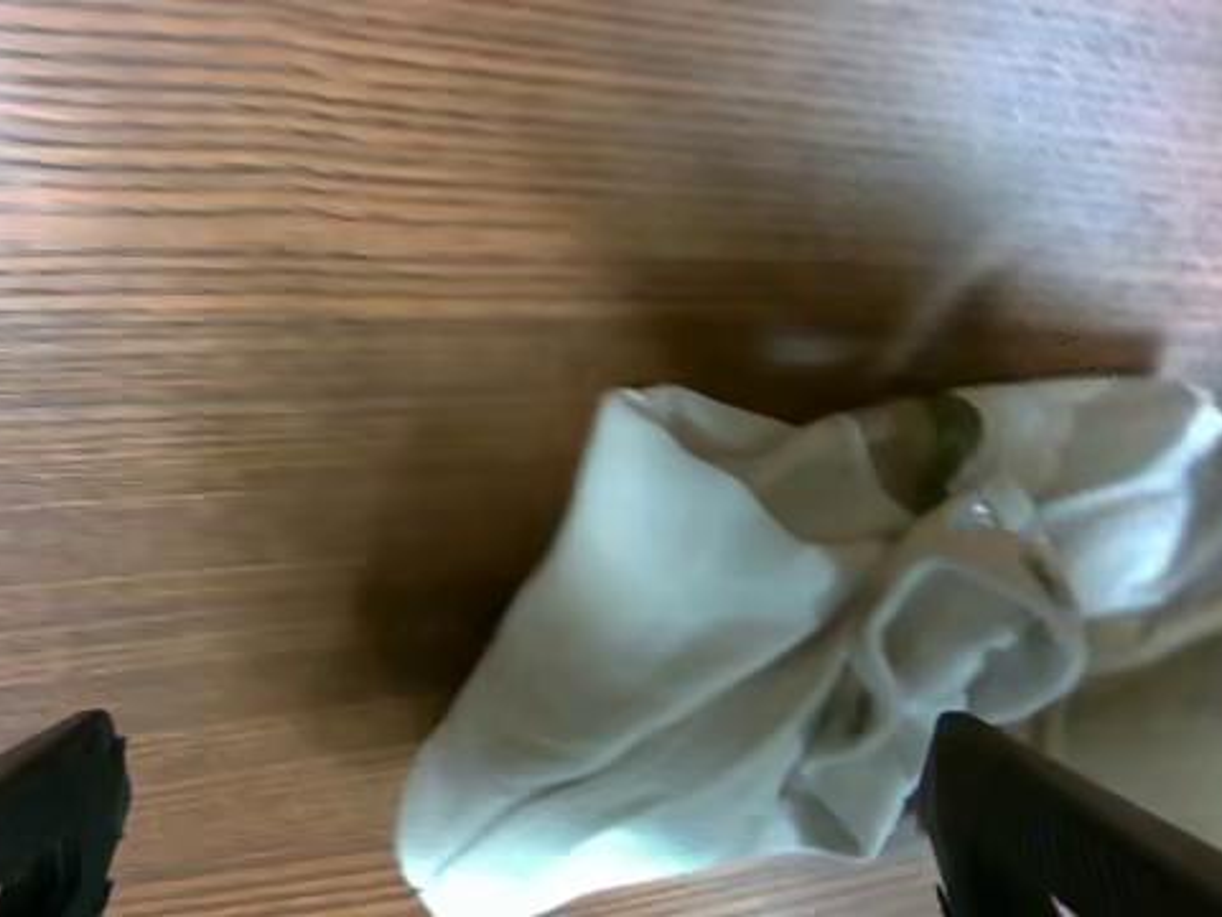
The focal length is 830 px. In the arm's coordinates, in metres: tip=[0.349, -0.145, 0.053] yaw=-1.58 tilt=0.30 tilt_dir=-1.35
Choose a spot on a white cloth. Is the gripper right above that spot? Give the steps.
White cloth: at (826, 582)
Spot straight below the gripper: (426, 510)
Error right in the image ≈ 0.061 m
Error up in the image ≈ -0.004 m
Image right, in the arm's axes = (cos(yaw), sin(yaw)) = (cos(-1.58), sin(-1.58)) = (-0.009, -1.000)
Image up, in the arm's axes = (-sin(yaw), cos(yaw)) = (1.000, -0.009)
Move = error right × image right + error up × image up = 0.061 × (-0.009, -1.000) + (-0.004) × (1.000, -0.009) = (-0.005, -0.061) m
New position = tip + move = (0.349, -0.145) + (-0.005, -0.061) = (0.344, -0.206) m
Length of the move = √((-0.005)² + (-0.061)²) = 0.061 m
Lined up (within 0.02 m)? 0.061 ≥ 0.02, so no
